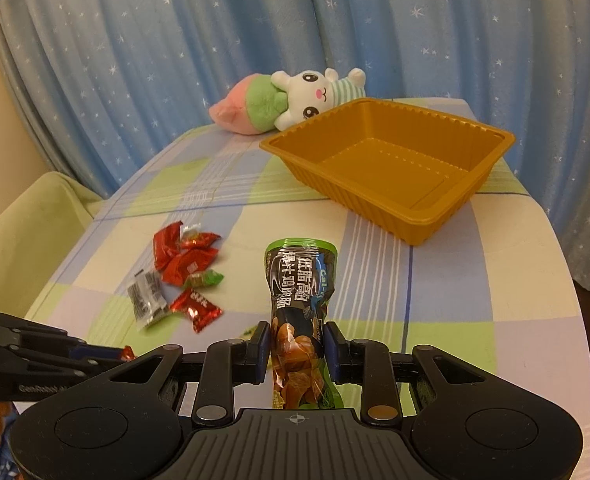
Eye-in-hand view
The camera sees the spot at pixel (333, 278) at a depth of sixteen centimetres.
From the lens, the spot at pixel (114, 203) is about fifty-nine centimetres away.
Measured in 3D, the distance from the spot at pixel (114, 203) to the long green-and-black snack pouch seen at (299, 284) is sixty-two centimetres.
From where the picture was taken, the long green-and-black snack pouch seen at (299, 284) is about fifteen centimetres away.
The nearer to the camera, of the spot at pixel (418, 362) and the spot at pixel (256, 138), is the spot at pixel (418, 362).
